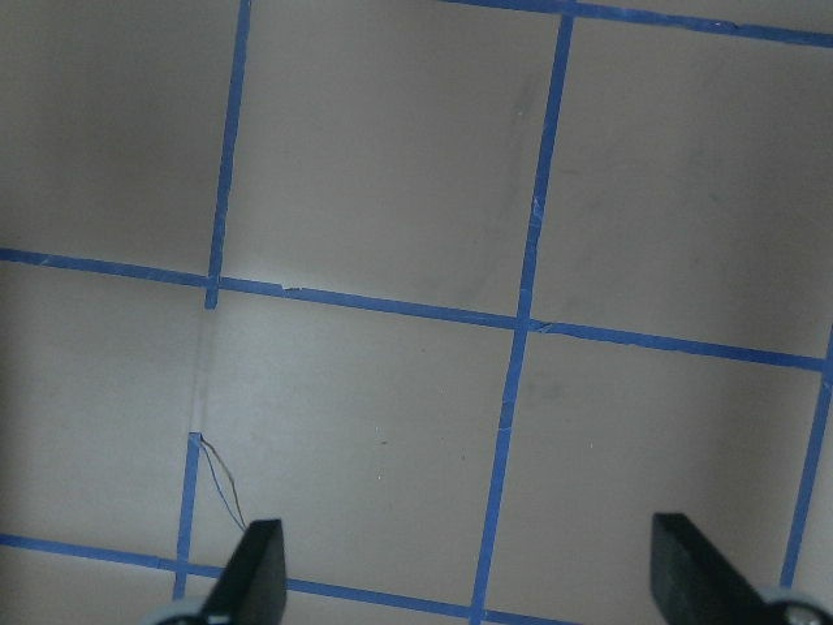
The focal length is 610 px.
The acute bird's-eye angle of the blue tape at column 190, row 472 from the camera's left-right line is 83 deg.
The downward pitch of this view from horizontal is 84 deg.
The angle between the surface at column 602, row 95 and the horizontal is 0 deg.
